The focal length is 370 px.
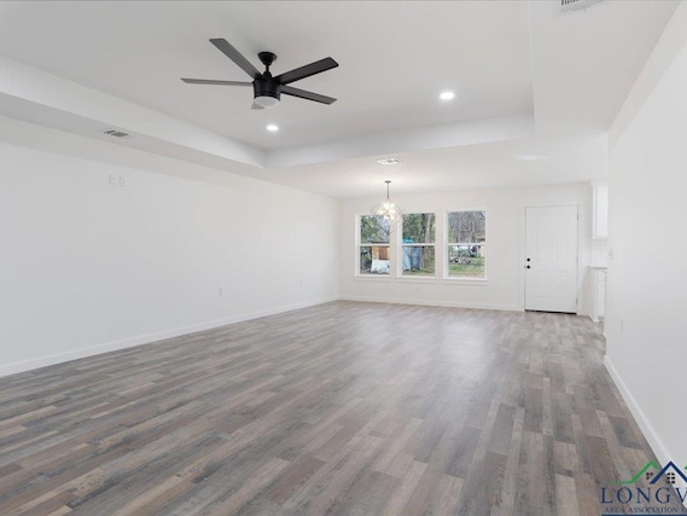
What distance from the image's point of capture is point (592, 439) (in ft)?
7.50

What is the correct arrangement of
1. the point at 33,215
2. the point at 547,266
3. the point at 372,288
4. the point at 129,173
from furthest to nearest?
the point at 372,288
the point at 547,266
the point at 129,173
the point at 33,215

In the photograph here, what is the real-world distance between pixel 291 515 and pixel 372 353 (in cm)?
272

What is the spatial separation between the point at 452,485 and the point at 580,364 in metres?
2.77

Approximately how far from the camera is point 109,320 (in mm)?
4584

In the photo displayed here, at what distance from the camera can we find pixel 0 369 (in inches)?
145

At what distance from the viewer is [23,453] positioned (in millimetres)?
2260

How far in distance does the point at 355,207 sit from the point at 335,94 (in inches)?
215

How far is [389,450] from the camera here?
2213mm

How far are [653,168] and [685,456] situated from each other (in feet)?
5.28

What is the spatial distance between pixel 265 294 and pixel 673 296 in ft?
19.8

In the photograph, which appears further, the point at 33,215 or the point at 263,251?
the point at 263,251

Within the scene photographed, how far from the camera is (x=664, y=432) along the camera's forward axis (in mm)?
1996

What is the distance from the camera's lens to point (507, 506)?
1690 mm

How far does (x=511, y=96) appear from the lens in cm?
374

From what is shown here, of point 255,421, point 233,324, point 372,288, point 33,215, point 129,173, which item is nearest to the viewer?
point 255,421

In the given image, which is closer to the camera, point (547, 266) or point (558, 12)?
point (558, 12)

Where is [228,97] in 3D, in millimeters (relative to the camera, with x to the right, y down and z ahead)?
(-1182, -1662, 3911)

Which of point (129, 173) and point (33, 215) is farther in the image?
point (129, 173)

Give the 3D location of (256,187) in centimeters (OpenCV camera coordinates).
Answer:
(-156, -127, 682)

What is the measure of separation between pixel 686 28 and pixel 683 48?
0.09 m

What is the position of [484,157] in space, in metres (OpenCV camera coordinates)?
(1.97, -1.39, 5.15)

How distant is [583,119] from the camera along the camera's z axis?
143 inches
